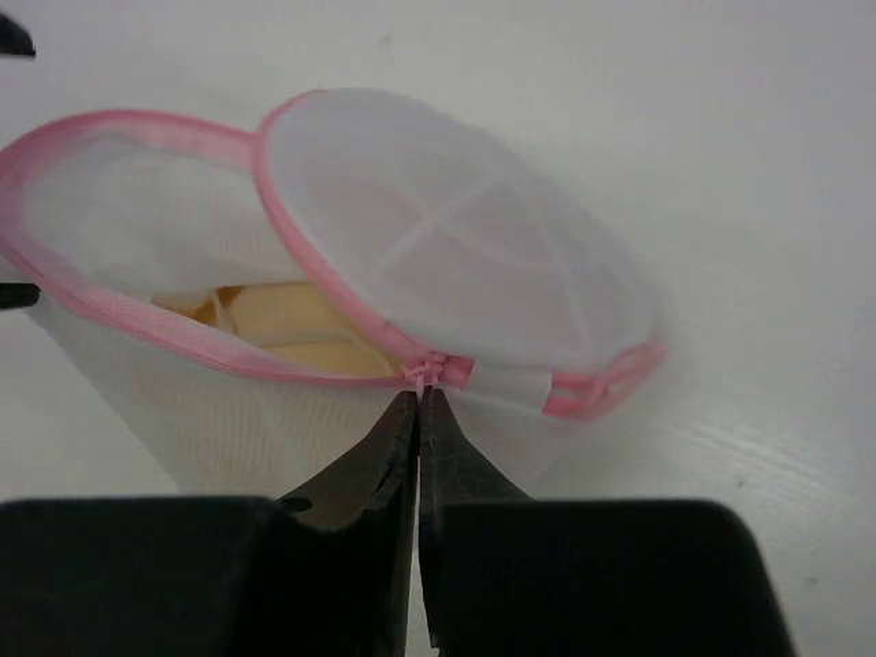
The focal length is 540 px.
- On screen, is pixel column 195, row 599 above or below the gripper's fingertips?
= Below.
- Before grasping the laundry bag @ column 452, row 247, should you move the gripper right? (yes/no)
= Yes.
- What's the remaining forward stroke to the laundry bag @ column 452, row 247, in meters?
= 0.091
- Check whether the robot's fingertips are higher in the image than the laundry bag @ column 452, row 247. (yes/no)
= No.
